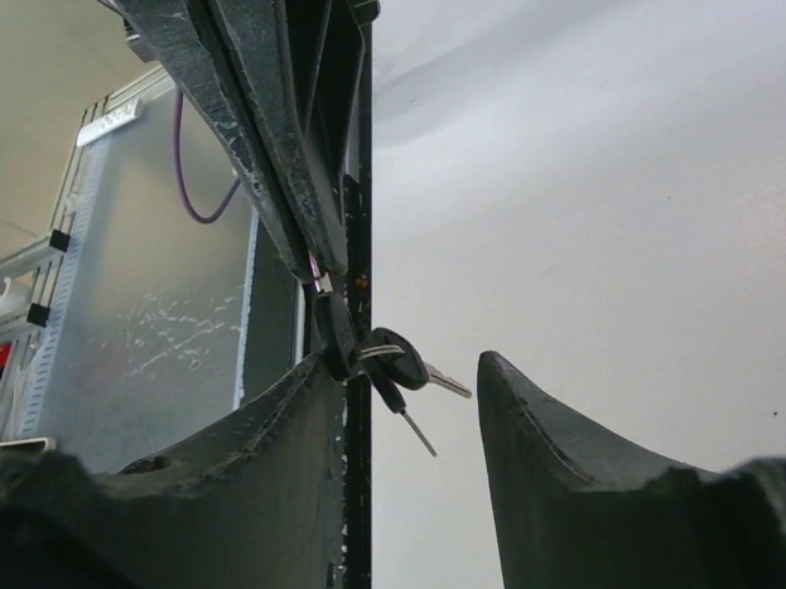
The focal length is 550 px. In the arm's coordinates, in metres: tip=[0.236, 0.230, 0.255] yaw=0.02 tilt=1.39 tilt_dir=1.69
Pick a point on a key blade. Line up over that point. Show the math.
Key blade: pixel (414, 426)
Going straight down, the gripper lands at: (592, 484)
Offset right in the picture ≈ -0.123 m
Offset up in the picture ≈ 0.050 m
Picture right, in the arm's axes = (cos(yaw), sin(yaw)) = (cos(0.02), sin(0.02)) = (1.000, 0.020)
Picture up, in the arm's axes = (-sin(yaw), cos(yaw)) = (-0.020, 1.000)
Move = offset right × picture right + offset up × picture up = -0.123 × (1.000, 0.020) + 0.050 × (-0.020, 1.000) = (-0.124, 0.048) m
Goal = tip + move = (0.236, 0.230) + (-0.124, 0.048) = (0.112, 0.278) m
Length of the move = √((-0.124)² + 0.048²) = 0.133 m
Lined up already (within 0.02 m)? 0.133 ≥ 0.02, so no
